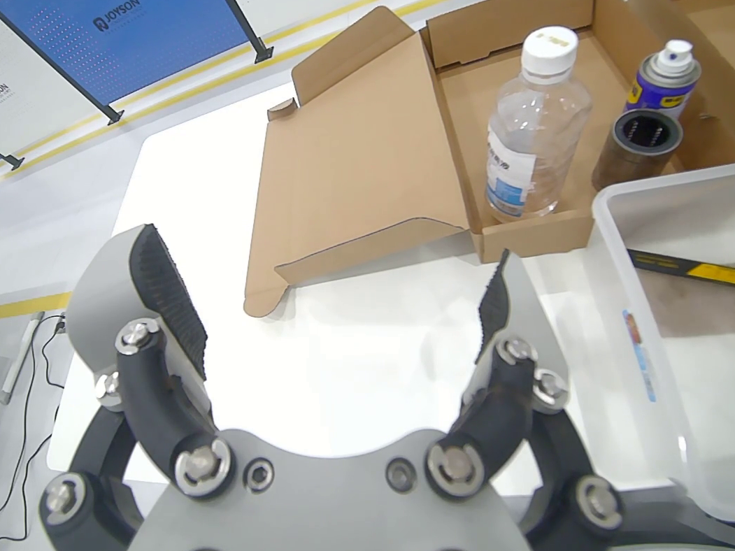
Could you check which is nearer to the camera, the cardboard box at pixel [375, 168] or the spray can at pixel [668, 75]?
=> The spray can.
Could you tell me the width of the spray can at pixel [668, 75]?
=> It measures about 1.7 inches.
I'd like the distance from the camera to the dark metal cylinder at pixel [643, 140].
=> Maybe 10.7 inches.
